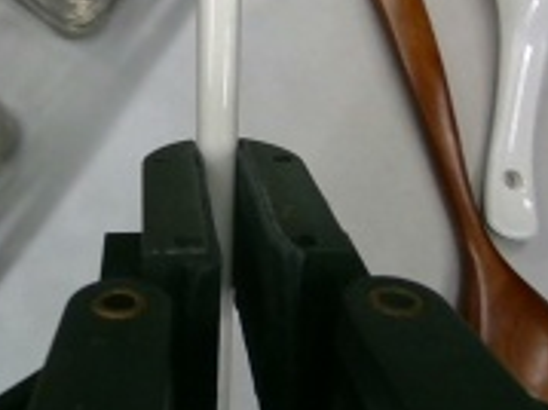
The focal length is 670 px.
Point 405,87 lies at roughly 24 cm from the camera.
Point 182,108 is at a depth of 22 cm.
Along the camera's viewing axis, point 485,182 is 24 cm out.
Seen from the camera, of point 151,365 and point 277,13 the further one is point 277,13.
Measured from the camera, point 274,224 is 8 cm away.
The camera's distance to point 448,130 comes out to 23 cm.
Taking depth into account, point 485,182 and point 405,87 are 4 cm apart.
